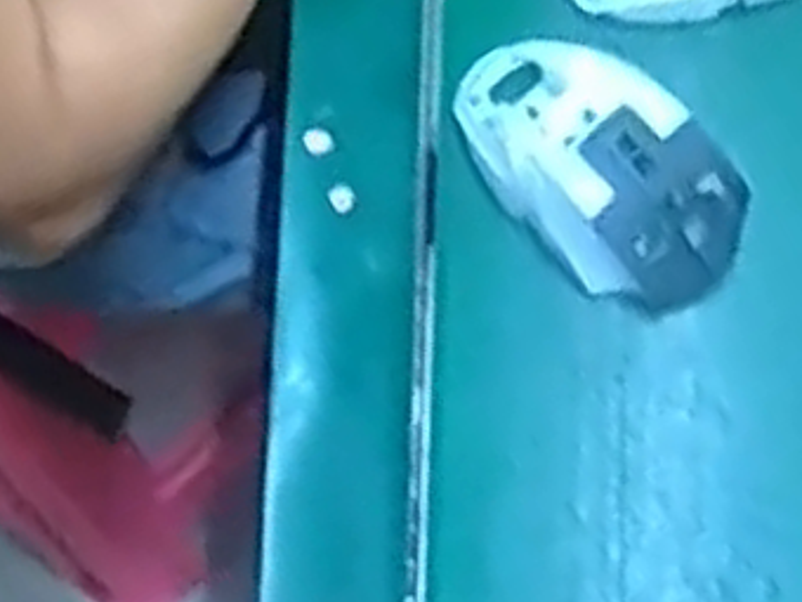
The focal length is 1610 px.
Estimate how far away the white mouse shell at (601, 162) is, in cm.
58.2
